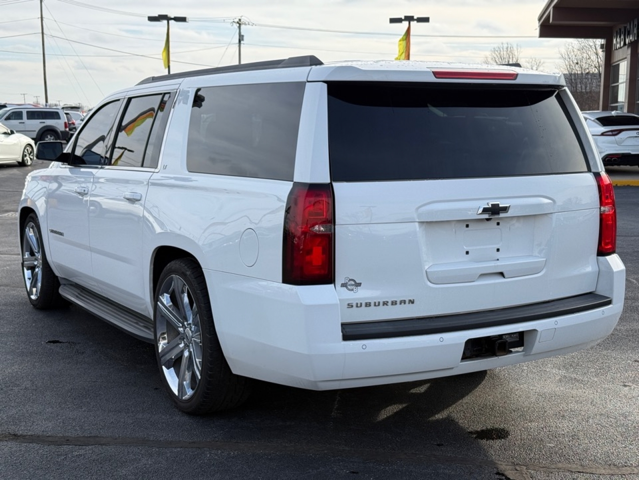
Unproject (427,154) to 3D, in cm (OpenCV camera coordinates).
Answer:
(52, -41, 380)

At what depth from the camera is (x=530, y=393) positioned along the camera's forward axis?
4.82 meters

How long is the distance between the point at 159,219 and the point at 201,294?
624 millimetres

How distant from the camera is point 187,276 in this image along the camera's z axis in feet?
14.0

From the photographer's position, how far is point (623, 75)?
101 feet

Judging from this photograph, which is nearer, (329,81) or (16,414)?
(329,81)

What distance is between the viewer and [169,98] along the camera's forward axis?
486 cm

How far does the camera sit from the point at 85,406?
456 cm

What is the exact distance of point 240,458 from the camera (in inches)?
152

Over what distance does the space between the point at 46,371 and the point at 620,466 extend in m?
3.56

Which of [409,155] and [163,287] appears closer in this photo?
[409,155]

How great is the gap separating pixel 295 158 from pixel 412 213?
0.60 meters

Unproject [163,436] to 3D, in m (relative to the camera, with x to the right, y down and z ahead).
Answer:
(-0.82, 1.03, 4.14)

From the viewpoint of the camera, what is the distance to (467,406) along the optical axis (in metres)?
4.59

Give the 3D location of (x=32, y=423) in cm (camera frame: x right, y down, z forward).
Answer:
(-157, 100, 430)

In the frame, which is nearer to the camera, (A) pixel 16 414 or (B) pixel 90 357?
(A) pixel 16 414

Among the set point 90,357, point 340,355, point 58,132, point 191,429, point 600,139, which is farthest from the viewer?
point 58,132

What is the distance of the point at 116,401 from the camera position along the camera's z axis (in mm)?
4645

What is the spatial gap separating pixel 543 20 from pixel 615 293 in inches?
1154

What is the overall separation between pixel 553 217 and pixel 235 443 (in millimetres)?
2001

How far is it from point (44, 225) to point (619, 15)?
27.4 meters

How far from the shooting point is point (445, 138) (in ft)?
12.7

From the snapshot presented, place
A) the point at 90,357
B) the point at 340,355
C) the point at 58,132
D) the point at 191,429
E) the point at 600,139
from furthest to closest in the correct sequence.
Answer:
the point at 58,132 > the point at 600,139 > the point at 90,357 > the point at 191,429 > the point at 340,355
